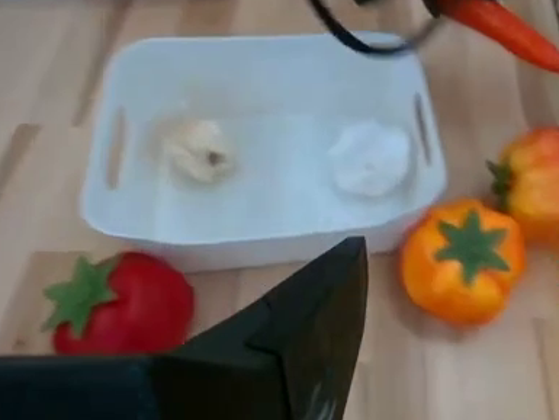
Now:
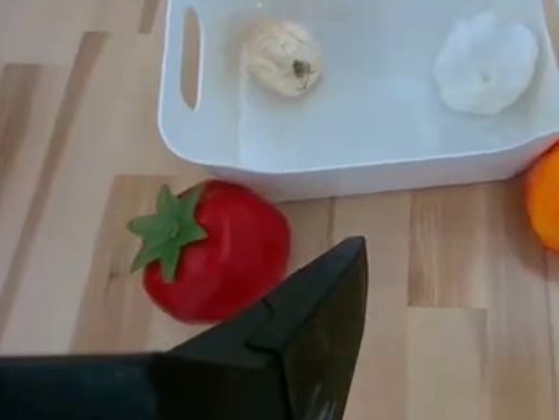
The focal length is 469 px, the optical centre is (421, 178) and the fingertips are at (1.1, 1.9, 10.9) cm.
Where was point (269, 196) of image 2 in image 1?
[179, 267]
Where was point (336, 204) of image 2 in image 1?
[240, 274]
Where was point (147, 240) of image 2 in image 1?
[60, 304]
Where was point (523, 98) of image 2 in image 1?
[403, 182]
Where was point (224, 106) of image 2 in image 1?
[145, 188]
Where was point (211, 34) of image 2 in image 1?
[137, 129]
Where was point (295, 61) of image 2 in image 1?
[211, 153]
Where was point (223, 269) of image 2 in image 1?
[129, 326]
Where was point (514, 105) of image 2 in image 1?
[396, 188]
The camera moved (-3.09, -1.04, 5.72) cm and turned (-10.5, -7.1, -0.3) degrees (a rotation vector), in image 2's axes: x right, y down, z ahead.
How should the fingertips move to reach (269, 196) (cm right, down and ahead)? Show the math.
Same point in image 1: (179, 267)
Lens distortion: small
Without the rotation = (179, 267) rotated by (10.5, 7.1, 0.3) degrees = (252, 177)
Shift in y = 177 - 196 = -19 px
Pixels from centre = 177 - 178 = -1 px
Depth = (focal length * move down - pixels from centre * move ahead) / shift = (469 * (-1.04) - (-1) * 5.72) / (-19) = (-487.76 - (-5.72)) / (-19) = -482.04 / (-19) = 25.4 cm
Right of the camera = (x - centre x) * depth / focal length = (269 - 421) * 25.4 / 469 = -8.2 cm
Down from the camera = (y - centre y) * depth / focal length = (196 - 178) * 25.4 / 469 = 1.0 cm
Offset = (right, down, depth) - fingertips = (-8.2, 1.0, 25.4) - (1.1, 1.9, 10.9) = (-9.3, -0.9, 14.5) cm
Would the fingertips close on that exact spot? no
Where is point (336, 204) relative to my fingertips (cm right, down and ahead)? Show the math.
Same point in image 1: (240, 274)
Lens distortion: small
Without the rotation = (240, 274) rotated by (10.5, 7.1, 0.3) degrees = (307, 184)
Shift in x = 307 - 336 = -29 px
Pixels from centre = 307 - 421 = -114 px
Depth = (focal length * move right - pixels from centre * move ahead) / shift = (469 * (-3.09) - (-114) * 5.72) / (-29) = (-1449.21 - (-652.08)) / (-29) = -797.13 / (-29) = 27.5 cm
Right of the camera = (x - centre x) * depth / focal length = (336 - 421) * 27.5 / 469 = -5.0 cm
Down from the camera = (y - centre y) * depth / focal length = (204 - 178) * 27.5 / 469 = 1.5 cm
Offset = (right, down, depth) - fingertips = (-5.0, 1.5, 27.5) - (1.1, 1.9, 10.9) = (-6.1, -0.4, 16.6) cm
Would the fingertips close on that exact spot? no
